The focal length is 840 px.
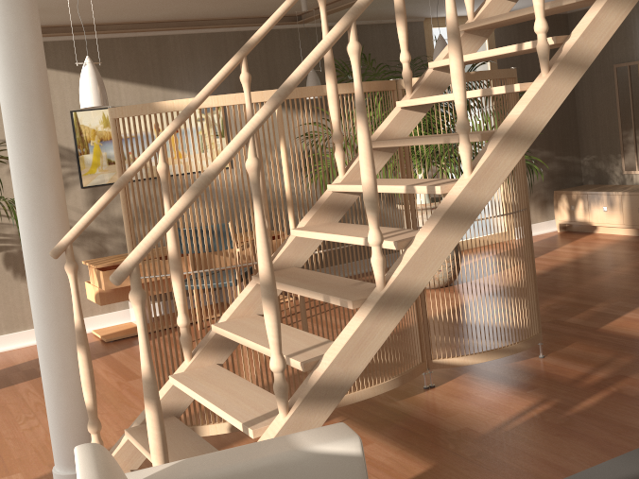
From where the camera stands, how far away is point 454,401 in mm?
4265

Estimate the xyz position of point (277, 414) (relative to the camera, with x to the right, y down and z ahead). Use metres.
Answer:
(-0.14, 0.59, 2.87)

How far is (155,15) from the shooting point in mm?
6635

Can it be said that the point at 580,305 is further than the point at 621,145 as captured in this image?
No

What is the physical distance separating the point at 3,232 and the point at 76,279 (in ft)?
11.8

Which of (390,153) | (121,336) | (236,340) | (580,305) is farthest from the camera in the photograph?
(121,336)

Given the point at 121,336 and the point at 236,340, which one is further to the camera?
the point at 121,336

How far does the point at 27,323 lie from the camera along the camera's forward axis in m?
6.71

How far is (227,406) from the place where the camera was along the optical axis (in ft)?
9.87

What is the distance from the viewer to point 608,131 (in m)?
8.99

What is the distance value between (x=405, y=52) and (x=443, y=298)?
3028mm

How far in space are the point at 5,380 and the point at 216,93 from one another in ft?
9.84

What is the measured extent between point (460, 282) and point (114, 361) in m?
2.92

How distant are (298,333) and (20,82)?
1518 millimetres

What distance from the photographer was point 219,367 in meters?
3.53

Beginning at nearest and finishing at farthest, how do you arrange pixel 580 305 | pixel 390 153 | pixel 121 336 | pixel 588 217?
pixel 390 153 → pixel 580 305 → pixel 121 336 → pixel 588 217

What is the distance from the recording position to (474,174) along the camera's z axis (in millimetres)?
3017

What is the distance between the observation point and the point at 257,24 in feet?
24.1

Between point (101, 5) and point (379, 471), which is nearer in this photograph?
point (379, 471)

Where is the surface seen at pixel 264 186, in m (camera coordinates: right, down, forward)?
(-0.24, -0.23, 3.66)

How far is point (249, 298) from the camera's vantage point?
12.0 feet

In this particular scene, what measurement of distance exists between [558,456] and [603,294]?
9.50 feet

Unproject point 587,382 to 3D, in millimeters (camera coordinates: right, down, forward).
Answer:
(1367, 727, 4300)
